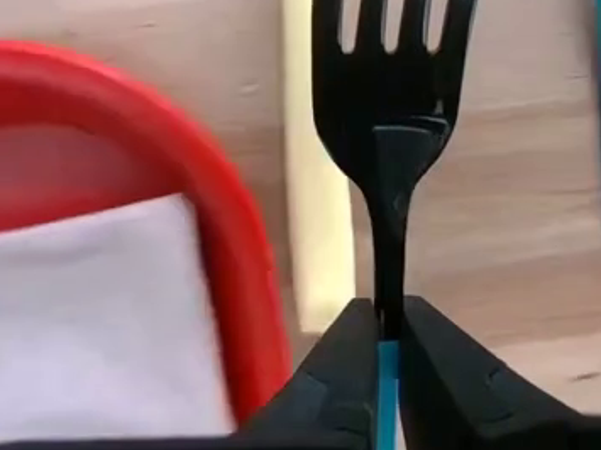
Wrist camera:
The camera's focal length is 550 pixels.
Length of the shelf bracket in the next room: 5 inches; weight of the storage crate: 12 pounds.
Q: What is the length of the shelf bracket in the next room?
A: The shelf bracket is 5 inches long.
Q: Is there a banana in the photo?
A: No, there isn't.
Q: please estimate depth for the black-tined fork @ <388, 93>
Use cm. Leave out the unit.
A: 9.3
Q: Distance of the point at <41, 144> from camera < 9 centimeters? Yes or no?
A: no
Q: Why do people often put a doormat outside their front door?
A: It lets people wipe dirt and water off their shoes before coming inside.
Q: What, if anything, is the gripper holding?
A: The gripper is holding a fork by its handle.
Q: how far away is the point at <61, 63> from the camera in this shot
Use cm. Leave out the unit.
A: 13.7
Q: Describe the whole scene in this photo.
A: A dark gripper holds a black fork with a blue section on its handle above a wood-look surface. To the left is a red, round-edged container with a white, cloth-like or paper-like item in it. A pale yellow strip lies on the surface behind the fork.
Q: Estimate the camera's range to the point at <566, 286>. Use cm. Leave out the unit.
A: 18.4
